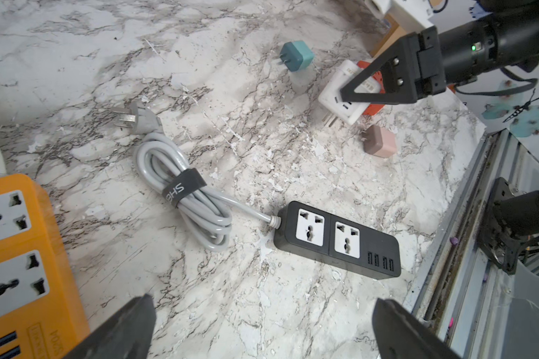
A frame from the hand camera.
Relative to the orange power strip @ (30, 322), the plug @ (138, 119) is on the right in the image.
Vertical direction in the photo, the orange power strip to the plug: up.
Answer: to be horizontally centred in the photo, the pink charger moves left.
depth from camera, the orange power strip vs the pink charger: closer
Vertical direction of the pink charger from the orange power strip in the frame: up
